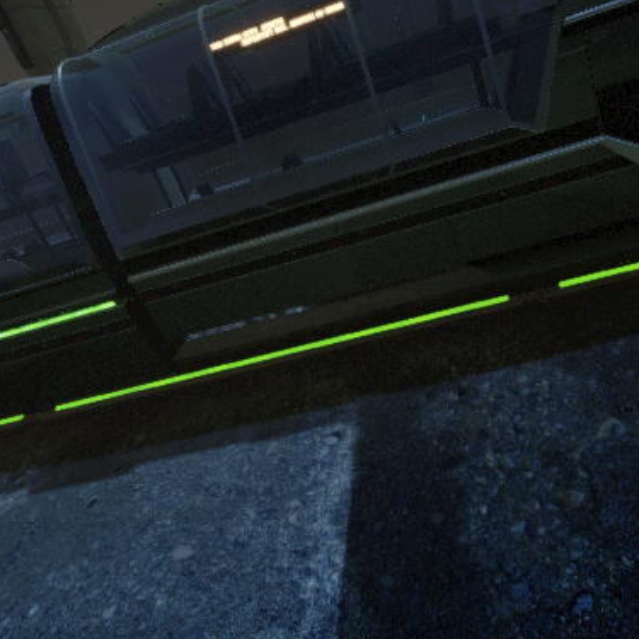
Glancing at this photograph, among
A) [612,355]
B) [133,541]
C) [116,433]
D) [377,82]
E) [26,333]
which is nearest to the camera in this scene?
[377,82]

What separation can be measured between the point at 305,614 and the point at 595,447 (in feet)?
11.8

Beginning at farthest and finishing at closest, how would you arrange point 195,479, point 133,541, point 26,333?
point 26,333, point 195,479, point 133,541

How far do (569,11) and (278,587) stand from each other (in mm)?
7190

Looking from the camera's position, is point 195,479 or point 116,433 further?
point 116,433

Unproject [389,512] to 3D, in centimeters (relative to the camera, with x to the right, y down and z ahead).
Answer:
(83, 216, 662)

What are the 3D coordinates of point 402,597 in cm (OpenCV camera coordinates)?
(84, 266, 571)

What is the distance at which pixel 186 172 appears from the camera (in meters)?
26.0

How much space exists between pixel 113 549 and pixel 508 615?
5189 millimetres

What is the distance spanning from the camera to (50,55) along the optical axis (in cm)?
1149

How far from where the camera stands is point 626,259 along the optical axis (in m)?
7.59

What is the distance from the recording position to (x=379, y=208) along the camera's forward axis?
23.0 ft

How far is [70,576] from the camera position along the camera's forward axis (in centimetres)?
775

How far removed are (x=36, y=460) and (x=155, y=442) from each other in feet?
8.57

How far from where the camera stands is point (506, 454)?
666cm

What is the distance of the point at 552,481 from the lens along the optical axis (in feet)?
20.0

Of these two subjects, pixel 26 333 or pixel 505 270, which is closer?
pixel 505 270

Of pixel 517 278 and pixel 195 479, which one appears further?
pixel 195 479

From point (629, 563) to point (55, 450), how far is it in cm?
948

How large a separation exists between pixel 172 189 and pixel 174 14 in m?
19.4

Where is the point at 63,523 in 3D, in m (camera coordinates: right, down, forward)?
(-3.74, 2.92, 8.75)

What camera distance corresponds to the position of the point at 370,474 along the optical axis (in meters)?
7.22

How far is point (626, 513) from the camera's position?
216 inches
